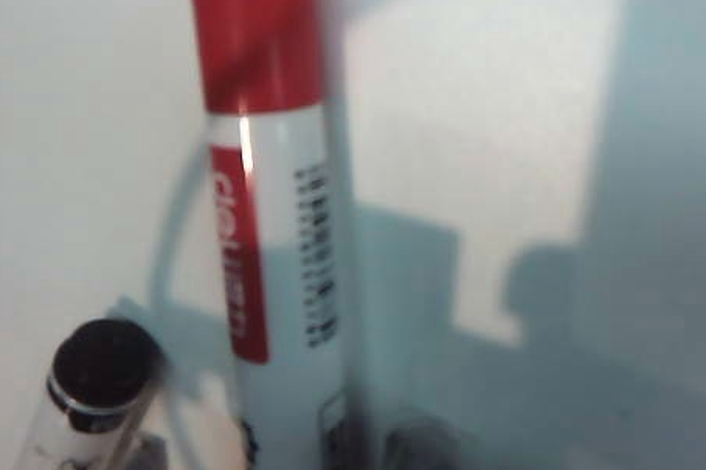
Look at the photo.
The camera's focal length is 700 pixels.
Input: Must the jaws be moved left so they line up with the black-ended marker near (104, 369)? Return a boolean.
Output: True
